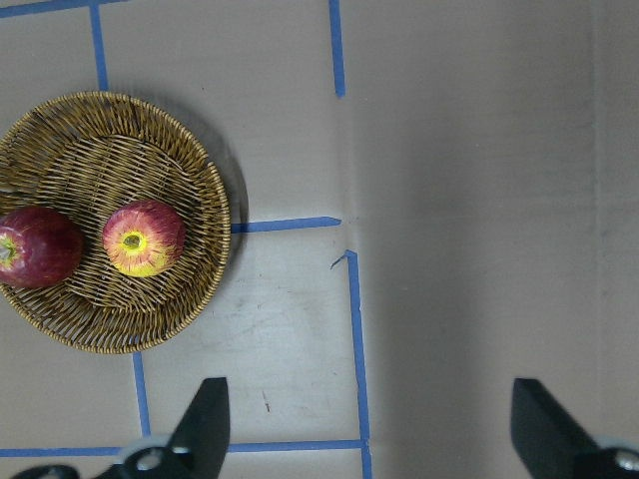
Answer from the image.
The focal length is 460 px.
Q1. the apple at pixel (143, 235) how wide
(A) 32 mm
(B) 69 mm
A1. (B) 69 mm

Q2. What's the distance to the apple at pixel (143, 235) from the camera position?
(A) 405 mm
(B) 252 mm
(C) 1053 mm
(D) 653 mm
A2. (A) 405 mm

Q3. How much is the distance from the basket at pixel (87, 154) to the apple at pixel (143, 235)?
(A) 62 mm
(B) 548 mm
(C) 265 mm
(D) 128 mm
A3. (D) 128 mm

